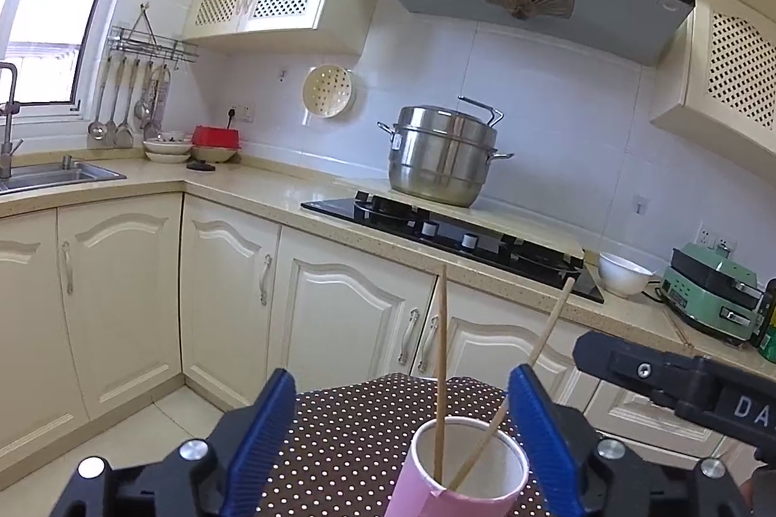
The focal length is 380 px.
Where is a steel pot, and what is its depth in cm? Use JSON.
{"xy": [443, 151], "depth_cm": 93.7}
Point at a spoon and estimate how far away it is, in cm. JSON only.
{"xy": [96, 128], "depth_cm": 103.4}
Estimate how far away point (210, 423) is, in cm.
113.1
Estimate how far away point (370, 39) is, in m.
1.286
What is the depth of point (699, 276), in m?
0.742
